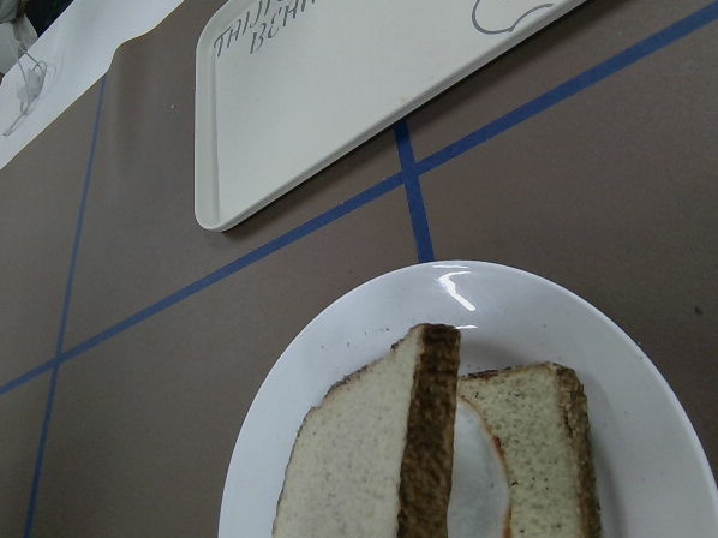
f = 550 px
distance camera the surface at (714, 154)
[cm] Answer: 23.9
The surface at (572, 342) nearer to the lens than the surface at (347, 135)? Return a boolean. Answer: True
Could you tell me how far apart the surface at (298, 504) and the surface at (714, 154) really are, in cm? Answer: 22.3
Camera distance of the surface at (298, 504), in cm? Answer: 18.2
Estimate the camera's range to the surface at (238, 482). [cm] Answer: 29.1
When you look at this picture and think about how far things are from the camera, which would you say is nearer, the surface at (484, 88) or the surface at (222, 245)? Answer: surface at (484, 88)
